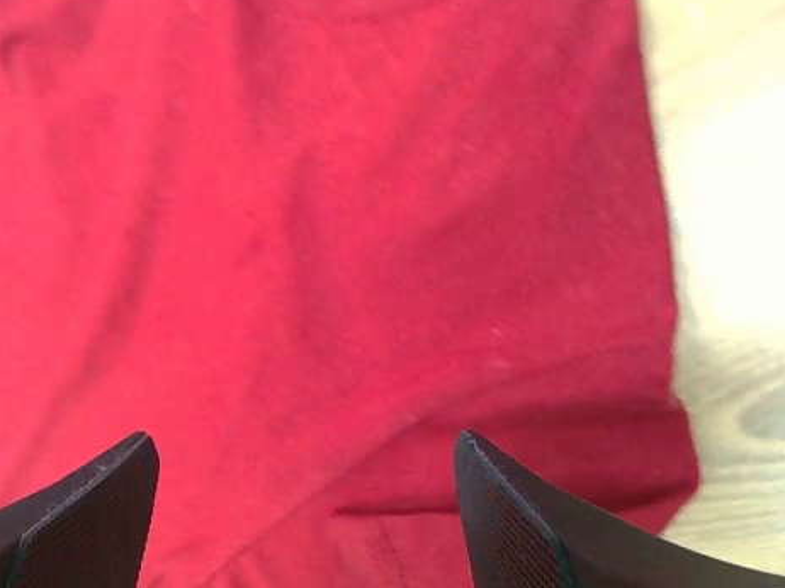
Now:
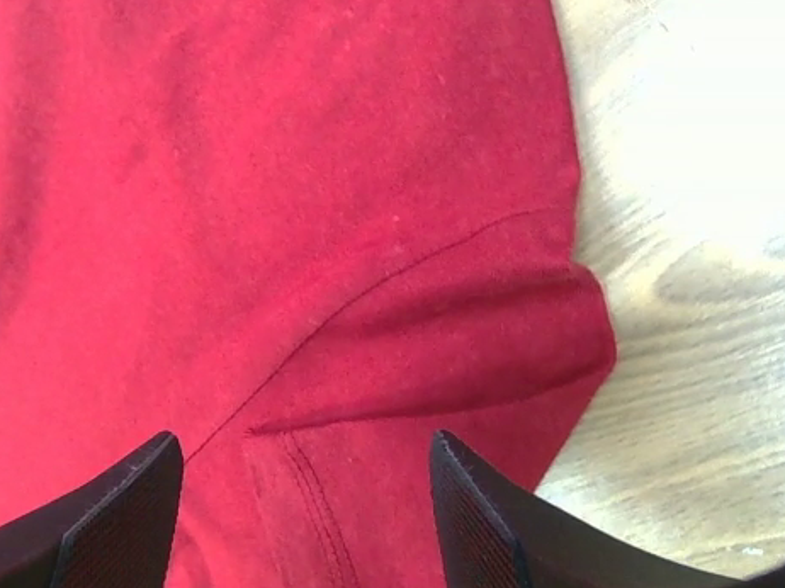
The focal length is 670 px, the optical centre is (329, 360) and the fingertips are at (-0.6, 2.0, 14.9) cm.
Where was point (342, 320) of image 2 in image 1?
[440, 420]
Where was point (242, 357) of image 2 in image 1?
[335, 441]
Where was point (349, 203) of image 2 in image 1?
[453, 313]
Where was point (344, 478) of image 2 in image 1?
[425, 565]
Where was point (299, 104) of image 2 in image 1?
[415, 220]
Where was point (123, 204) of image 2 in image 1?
[234, 289]
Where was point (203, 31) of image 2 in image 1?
[329, 145]
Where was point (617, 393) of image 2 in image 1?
[698, 513]
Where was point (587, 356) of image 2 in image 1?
[670, 476]
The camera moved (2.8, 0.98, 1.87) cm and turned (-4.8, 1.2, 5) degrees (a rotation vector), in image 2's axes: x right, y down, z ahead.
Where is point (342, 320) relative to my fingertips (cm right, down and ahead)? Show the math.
Same point in image 1: (440, 420)
Lens distortion: small
Without the rotation = (440, 420) rotated by (4.8, -1.2, -5) degrees = (428, 354)
Parallax in x = 428 - 342 = 86 px
Pixels from centre = 428 - 329 = 99 px
Depth = (focal length * move right - pixels from centre * move ahead) / parallax = (670 * 2.8 - 99 * 1.87) / 86 = (1876 - 185.13) / 86 = 1690.87 / 86 = 19.7 cm
Right of the camera = (x - centre x) * depth / focal length = (342 - 329) * 19.7 / 670 = 0.4 cm
Down from the camera = (y - centre y) * depth / focal length = (320 - 360) * 19.7 / 670 = -1.2 cm
Offset = (right, down, depth) - fingertips = (0.4, -1.2, 19.7) - (-0.6, 2.0, 14.9) = (1.0, -3.2, 4.8) cm
Between the fingers? no
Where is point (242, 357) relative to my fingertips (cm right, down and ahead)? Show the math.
Same point in image 1: (335, 441)
Lens distortion: small
Without the rotation = (335, 441) rotated by (4.8, -1.2, -5) degrees = (326, 384)
Parallax in x = 326 - 242 = 84 px
Pixels from centre = 326 - 329 = -3 px
Depth = (focal length * move right - pixels from centre * move ahead) / parallax = (670 * 2.8 - (-3) * 1.87) / 84 = (1876 - (-5.61)) / 84 = 1881.61 / 84 = 22.4 cm
Right of the camera = (x - centre x) * depth / focal length = (242 - 329) * 22.4 / 670 = -2.9 cm
Down from the camera = (y - centre y) * depth / focal length = (357 - 360) * 22.4 / 670 = -0.1 cm
Offset = (right, down, depth) - fingertips = (-2.9, -0.1, 22.4) - (-0.6, 2.0, 14.9) = (-2.3, -2.1, 7.5) cm
Between the fingers? no
